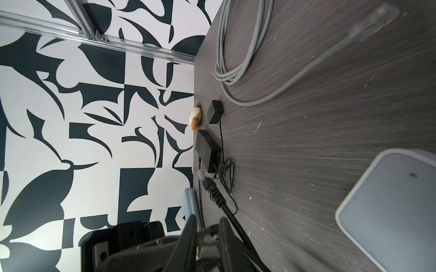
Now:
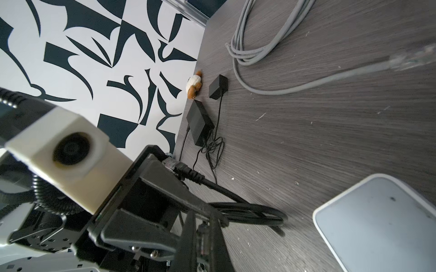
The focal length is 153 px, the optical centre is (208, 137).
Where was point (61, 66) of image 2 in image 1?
[83, 138]
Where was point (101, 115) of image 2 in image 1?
[121, 169]
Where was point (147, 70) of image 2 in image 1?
[153, 117]
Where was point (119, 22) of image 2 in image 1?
[122, 87]
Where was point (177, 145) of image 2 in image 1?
[195, 178]
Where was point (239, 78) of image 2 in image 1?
[230, 98]
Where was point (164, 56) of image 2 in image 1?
[165, 101]
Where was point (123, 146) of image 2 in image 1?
[146, 193]
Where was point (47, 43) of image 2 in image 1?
[70, 123]
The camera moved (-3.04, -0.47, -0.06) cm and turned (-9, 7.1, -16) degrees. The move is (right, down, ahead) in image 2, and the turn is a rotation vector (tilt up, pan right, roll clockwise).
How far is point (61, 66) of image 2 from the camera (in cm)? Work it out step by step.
In image 1: (83, 138)
Lens distortion: small
Corrected for the turn = (83, 138) rotated by (9, -7.1, 16) degrees = (52, 70)
Disparity in x = 52 - 61 = -9 px, too small to triangulate
Estimated depth ≈ 50.7 cm
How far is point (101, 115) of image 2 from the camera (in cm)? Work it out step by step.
In image 1: (121, 169)
Lens distortion: small
Corrected for the turn = (121, 169) rotated by (9, -7.1, 16) degrees = (92, 117)
Disparity in x = 92 - 101 = -9 px, too small to triangulate
Estimated depth ≈ 57.9 cm
